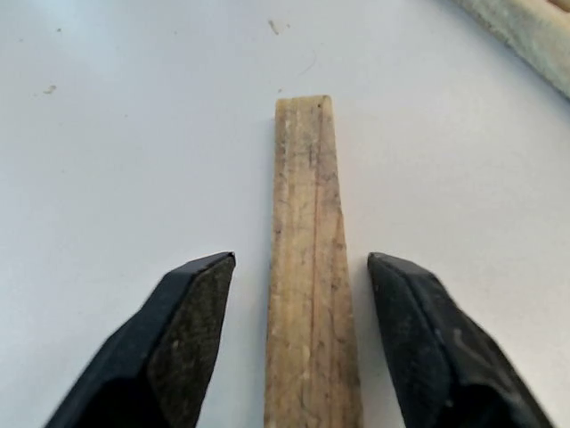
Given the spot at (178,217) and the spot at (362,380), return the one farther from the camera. The spot at (178,217).
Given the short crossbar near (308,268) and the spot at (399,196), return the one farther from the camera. The spot at (399,196).
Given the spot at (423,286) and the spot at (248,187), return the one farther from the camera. The spot at (248,187).
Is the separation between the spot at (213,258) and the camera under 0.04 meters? No.
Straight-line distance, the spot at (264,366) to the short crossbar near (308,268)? About 0.035 meters.
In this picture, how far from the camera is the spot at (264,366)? About 0.088 meters.
